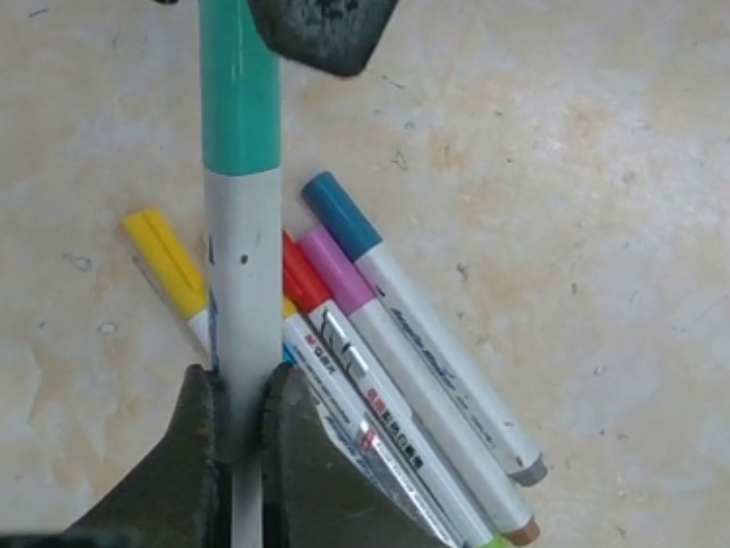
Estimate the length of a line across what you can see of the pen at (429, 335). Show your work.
Actual size: about 12.1 cm
Edges: (312, 178), (537, 481)
Size in pixels = sqrt((537 - 312)^2 + (481 - 178)^2) = 377 px
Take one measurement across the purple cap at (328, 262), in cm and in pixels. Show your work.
Actual size: about 3.0 cm
Edges: (306, 232), (361, 305)
Size in pixels = sqrt((361 - 306)^2 + (305 - 232)^2) = 91 px
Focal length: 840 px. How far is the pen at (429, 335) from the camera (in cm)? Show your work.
Depth = focal length * actual size / size in pixels = 840 * 12.1 / 377 = 27.0 cm
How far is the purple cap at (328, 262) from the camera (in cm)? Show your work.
Depth = focal length * actual size / size in pixels = 840 * 3.0 / 91 = 27.7 cm
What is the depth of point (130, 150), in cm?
29.2
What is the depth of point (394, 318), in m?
0.277
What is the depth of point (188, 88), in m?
0.293
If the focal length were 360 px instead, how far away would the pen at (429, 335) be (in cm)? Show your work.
Depth = focal length * actual size / size in pixels = 360 * 12.1 / 377 = 11.6 cm
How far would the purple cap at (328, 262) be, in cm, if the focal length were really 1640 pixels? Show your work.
Depth = focal length * actual size / size in pixels = 1640 * 3.0 / 91 = 54.1 cm
